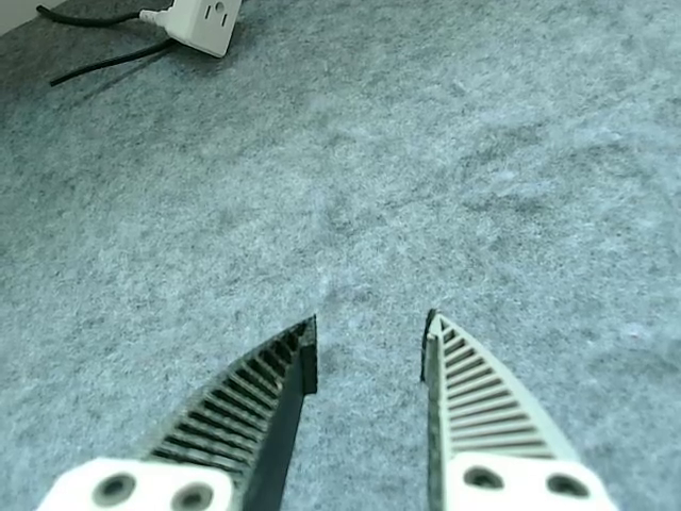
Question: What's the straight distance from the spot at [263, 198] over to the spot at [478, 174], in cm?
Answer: 9.5 centimetres

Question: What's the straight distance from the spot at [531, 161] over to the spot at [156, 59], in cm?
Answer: 22.7 centimetres

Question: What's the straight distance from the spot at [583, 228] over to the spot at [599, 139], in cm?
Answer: 4.2 centimetres

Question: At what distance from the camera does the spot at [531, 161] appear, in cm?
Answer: 19.6 centimetres

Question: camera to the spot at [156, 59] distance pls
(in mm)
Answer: 293 millimetres

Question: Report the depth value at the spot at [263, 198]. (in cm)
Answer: 22.1 centimetres

